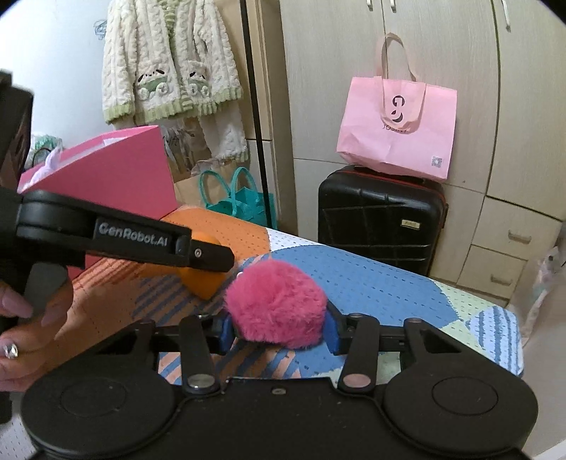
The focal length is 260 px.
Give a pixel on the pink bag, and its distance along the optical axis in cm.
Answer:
(117,166), 23.3 cm

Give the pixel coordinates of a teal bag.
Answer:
(244, 202)

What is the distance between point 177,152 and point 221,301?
4.817ft

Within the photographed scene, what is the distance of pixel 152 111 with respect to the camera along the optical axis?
78.0cm

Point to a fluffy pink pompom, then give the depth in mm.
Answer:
(276, 304), 122 mm

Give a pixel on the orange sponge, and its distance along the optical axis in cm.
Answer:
[203,283], 18.2 cm

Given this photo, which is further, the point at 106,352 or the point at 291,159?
the point at 291,159

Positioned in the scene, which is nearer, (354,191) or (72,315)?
(72,315)

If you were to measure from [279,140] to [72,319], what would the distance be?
111.2 cm

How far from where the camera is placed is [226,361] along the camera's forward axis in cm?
14.6

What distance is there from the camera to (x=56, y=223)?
74 millimetres

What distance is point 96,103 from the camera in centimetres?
105.0

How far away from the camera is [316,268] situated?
21.1 centimetres

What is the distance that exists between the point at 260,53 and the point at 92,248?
1131 millimetres

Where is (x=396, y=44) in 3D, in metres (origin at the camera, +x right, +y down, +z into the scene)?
(0.345, -0.585, 0.543)

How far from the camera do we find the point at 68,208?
7.7 cm

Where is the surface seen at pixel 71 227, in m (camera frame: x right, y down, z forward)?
(-0.080, -0.007, 0.079)

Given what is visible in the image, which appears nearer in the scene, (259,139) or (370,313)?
(370,313)

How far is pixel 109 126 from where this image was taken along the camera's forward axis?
3.850 ft

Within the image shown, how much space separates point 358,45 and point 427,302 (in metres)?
0.797

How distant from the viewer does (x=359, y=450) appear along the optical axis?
35 mm

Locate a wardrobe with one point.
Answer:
[478,88]

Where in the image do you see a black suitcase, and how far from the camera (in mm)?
(380, 219), 653 mm
